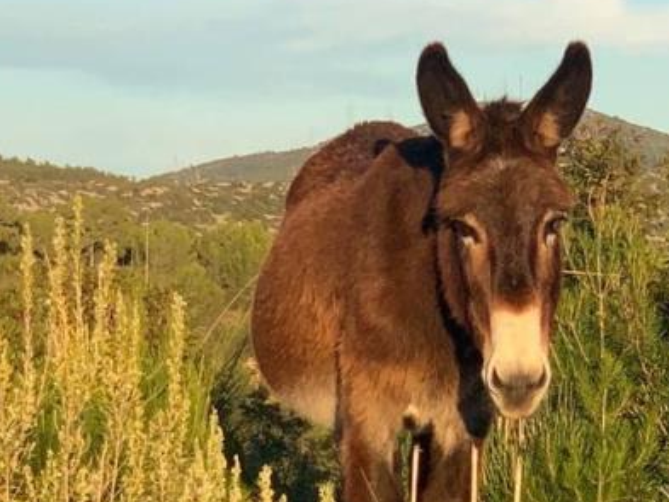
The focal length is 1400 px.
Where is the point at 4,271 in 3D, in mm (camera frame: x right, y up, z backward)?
(-3709, -235, -16047)

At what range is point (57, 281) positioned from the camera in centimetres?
488

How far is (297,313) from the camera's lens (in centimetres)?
619

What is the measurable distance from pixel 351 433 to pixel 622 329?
2914mm

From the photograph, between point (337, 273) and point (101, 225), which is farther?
point (101, 225)

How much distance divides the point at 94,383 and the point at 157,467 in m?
0.61

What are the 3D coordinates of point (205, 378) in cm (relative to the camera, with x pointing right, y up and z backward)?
(-76, -76, -834)

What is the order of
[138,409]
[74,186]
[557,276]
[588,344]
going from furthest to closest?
[74,186] > [588,344] > [557,276] > [138,409]

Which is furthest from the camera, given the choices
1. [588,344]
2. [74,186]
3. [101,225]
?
[74,186]

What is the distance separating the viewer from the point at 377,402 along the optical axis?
5341mm

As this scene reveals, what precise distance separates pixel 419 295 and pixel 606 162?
18.4 ft

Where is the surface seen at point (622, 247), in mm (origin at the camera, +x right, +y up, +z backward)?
(1730, 22, -8316)

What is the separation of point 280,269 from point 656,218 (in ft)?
15.3

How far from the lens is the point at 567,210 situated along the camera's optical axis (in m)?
4.84

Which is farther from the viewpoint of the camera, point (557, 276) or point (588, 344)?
point (588, 344)

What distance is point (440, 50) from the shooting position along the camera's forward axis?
16.6ft

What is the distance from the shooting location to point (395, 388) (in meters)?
5.32

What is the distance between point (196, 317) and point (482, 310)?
9436 mm

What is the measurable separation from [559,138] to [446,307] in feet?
2.45

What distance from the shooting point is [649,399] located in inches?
295

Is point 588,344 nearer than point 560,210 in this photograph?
No

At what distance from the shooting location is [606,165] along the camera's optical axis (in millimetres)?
10524

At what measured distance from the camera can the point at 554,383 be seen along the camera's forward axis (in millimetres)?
7711
